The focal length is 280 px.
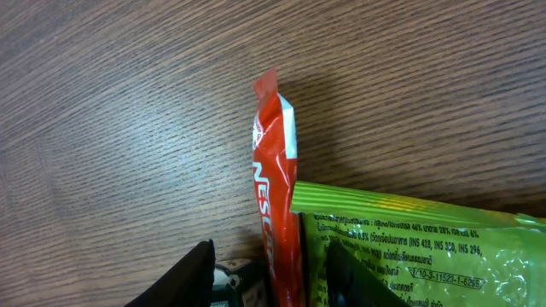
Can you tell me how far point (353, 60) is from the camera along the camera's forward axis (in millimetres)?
108

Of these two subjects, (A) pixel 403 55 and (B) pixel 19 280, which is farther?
(B) pixel 19 280

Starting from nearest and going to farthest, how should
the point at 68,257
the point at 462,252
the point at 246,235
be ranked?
the point at 462,252 < the point at 246,235 < the point at 68,257

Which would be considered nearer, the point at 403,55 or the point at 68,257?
the point at 403,55

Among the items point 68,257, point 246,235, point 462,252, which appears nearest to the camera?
point 462,252

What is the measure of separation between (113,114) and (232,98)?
0.067 m

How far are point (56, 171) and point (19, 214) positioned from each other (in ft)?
0.139

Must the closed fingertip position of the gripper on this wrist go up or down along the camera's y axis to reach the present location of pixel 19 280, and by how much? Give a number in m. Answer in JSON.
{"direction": "down", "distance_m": 0.045}

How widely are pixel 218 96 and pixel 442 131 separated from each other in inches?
3.61

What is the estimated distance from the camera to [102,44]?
142 millimetres

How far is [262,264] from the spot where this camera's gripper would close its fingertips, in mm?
29

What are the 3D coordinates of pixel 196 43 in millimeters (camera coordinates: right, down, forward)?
(-34, -50, 127)

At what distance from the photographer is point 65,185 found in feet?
0.508

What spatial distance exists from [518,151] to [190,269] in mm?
113

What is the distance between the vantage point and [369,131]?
108 millimetres

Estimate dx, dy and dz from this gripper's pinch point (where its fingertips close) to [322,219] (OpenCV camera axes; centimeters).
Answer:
(1.9, -1.1, 0.2)

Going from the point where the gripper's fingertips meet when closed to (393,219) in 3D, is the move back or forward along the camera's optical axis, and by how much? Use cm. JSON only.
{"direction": "back", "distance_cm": 1.8}

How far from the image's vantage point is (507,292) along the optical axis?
0.254 feet

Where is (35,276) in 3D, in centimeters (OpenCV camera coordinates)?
(-14.2, 7.5, 16.6)

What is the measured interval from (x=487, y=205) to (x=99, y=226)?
0.591 ft

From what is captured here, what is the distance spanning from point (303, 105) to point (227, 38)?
0.150 feet

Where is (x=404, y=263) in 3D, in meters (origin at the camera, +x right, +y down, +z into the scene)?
(0.041, 0.034, 0.084)

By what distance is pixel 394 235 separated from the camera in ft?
0.282

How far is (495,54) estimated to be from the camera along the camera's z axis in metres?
0.095

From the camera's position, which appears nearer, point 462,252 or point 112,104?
point 462,252

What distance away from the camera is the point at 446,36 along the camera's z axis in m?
0.099

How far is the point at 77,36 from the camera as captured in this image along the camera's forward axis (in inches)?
5.75
